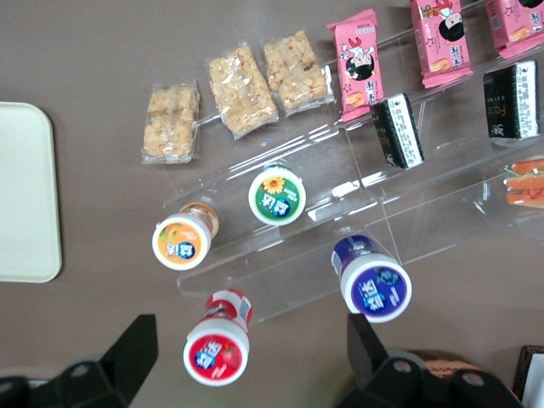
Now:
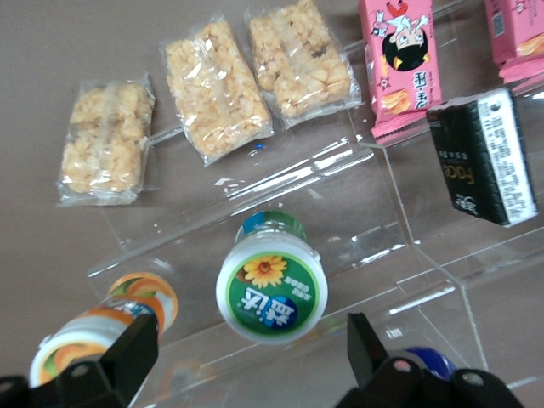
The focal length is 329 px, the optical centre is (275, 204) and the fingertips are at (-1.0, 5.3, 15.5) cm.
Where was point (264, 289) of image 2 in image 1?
[273, 195]
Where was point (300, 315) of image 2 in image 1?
[291, 209]
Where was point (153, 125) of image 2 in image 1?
[200, 113]
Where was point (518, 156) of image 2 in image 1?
[411, 130]
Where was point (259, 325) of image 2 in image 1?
[270, 215]
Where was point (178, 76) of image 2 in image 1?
[217, 81]
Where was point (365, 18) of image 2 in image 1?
[336, 47]
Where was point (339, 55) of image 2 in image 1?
[320, 70]
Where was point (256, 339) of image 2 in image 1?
[268, 222]
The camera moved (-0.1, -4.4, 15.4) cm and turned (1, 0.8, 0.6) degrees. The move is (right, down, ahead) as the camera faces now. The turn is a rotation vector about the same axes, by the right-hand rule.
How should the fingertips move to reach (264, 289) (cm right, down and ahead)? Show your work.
Same point in image 1: (273, 195)
Lens distortion: small
With the camera's turn undone = (273, 195) rotated by (-1, -0.8, -0.6) degrees = (268, 201)
Shift in y = 201 − 289 = -88 px
Pixels from centre = 201 − 204 = -3 px
Depth = (focal length × move down − pixels from centre × move ahead) / shift = (329 × (-4.4) − (-3) × 15.4) / (-88) = (-1447.6 − (-46.2)) / (-88) = -1401.4 / (-88) = 15.9 cm
Right of the camera = (x − centre x) × depth / focal length = (264 − 275) × 15.9 / 329 = -0.5 cm
Down from the camera = (y − centre y) × depth / focal length = (289 − 204) × 15.9 / 329 = 4.1 cm
Offset = (right, down, depth) − fingertips = (-0.5, 4.1, 15.9) − (-1.0, 5.3, 15.5) = (0.5, -1.2, 0.4) cm
Between the fingers? maybe
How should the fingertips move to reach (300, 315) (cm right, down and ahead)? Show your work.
Same point in image 1: (291, 209)
Lens distortion: small
With the camera's turn undone = (291, 209) rotated by (-1, -0.8, -0.6) degrees = (286, 215)
Shift in y = 215 − 315 = -100 px
Pixels from centre = 215 − 204 = 11 px
Depth = (focal length × move down − pixels from centre × move ahead) / shift = (329 × (-4.4) − 11 × 15.4) / (-100) = (-1447.6 − 169.4) / (-100) = -1617 / (-100) = 16.2 cm
Right of the camera = (x − centre x) × depth / focal length = (300 − 275) × 16.2 / 329 = 1.2 cm
Down from the camera = (y − centre y) × depth / focal length = (315 − 204) × 16.2 / 329 = 5.5 cm
Offset = (right, down, depth) − fingertips = (1.2, 5.5, 16.2) − (-1.0, 5.3, 15.5) = (2.2, 0.2, 0.7) cm
Between the fingers? maybe
